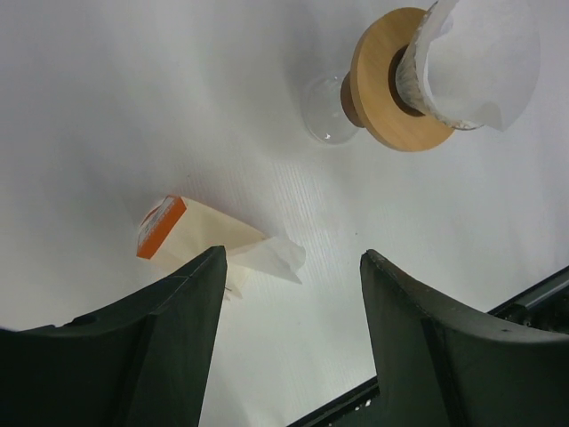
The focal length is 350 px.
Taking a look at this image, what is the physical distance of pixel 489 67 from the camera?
0.874 ft

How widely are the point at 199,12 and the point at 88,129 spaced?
0.166 meters

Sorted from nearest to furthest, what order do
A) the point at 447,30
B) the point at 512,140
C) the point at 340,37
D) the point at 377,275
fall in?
the point at 377,275, the point at 447,30, the point at 340,37, the point at 512,140

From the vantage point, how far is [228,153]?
38.7 cm

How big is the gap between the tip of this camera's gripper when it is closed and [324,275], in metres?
0.305

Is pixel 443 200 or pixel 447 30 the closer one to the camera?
pixel 447 30

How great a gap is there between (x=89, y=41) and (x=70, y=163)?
4.63 inches

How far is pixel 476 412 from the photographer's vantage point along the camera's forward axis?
2.38 inches

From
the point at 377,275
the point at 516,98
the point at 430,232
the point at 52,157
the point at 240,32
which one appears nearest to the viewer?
the point at 377,275

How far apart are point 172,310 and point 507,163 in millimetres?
609

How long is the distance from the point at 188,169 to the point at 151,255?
0.160 metres

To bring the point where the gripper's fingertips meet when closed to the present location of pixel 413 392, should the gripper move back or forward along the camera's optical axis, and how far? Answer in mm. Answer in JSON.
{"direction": "back", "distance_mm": 65}

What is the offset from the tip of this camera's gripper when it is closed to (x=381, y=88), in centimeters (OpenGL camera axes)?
(7.6, 12.3, -13.7)

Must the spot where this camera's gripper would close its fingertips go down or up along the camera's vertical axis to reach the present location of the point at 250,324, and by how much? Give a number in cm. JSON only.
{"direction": "down", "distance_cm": 11.2}

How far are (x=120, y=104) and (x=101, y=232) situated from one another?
5.08 inches

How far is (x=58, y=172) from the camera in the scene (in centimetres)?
32.8

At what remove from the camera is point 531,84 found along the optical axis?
255 mm

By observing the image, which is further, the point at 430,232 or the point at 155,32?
the point at 430,232

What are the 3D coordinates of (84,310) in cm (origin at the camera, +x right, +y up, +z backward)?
(-20.7, -9.7, -34.6)

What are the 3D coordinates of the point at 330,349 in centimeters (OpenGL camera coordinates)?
(5.5, -17.9, -45.9)

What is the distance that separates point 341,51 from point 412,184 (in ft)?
0.659

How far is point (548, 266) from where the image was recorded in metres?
0.614

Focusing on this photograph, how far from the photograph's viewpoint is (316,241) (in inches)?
17.22

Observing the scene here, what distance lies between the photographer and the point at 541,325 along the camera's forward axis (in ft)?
1.976

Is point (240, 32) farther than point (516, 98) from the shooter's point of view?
Yes

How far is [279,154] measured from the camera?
16.08 inches

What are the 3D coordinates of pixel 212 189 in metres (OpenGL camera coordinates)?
(-0.085, 0.028, -0.383)
